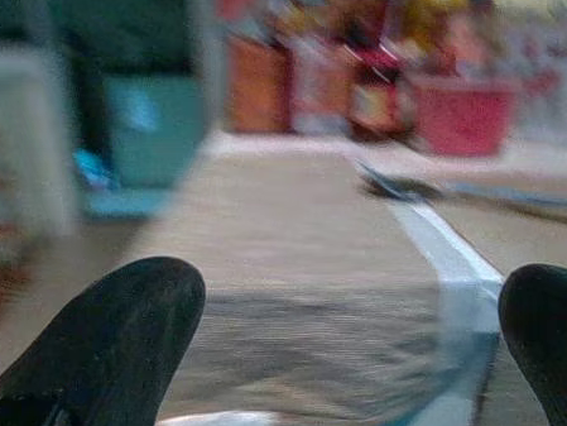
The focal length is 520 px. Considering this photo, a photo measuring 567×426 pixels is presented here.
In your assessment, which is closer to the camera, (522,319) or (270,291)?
(522,319)

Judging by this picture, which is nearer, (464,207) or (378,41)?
(464,207)

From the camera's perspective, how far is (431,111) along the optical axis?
1.837ft

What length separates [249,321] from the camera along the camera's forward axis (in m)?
0.278

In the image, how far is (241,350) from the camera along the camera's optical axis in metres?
0.284

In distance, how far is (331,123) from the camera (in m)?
0.680

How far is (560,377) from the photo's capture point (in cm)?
8.0

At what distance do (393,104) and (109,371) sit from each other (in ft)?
1.965

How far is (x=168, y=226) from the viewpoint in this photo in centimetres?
35.8

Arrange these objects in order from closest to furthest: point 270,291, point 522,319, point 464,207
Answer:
1. point 522,319
2. point 270,291
3. point 464,207

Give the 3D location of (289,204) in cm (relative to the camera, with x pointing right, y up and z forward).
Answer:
(0.5, 0.7, 40.9)

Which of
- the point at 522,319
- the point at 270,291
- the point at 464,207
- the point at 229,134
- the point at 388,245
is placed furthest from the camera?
the point at 229,134

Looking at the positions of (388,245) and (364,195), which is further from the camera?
(364,195)

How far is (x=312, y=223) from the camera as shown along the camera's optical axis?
367 millimetres

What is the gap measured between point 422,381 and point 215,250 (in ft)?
0.480

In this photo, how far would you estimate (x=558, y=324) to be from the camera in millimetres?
82

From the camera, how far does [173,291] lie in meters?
0.092

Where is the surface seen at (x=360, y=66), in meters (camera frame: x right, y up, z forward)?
(0.093, 0.176, 0.626)

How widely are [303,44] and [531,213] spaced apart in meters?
0.379

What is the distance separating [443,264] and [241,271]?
4.62 inches

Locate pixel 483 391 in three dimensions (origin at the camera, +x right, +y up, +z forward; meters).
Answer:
(0.126, -0.113, 0.316)

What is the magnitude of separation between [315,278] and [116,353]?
21.8 cm

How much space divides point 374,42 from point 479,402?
0.469m
